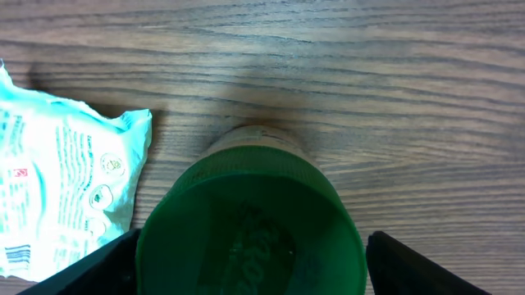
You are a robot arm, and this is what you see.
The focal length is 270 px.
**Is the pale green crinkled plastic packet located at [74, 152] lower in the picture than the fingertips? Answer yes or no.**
no

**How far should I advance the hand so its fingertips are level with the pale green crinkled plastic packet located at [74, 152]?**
41 millimeters

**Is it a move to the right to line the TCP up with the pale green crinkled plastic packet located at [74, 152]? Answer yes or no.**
no

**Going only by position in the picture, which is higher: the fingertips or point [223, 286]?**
the fingertips

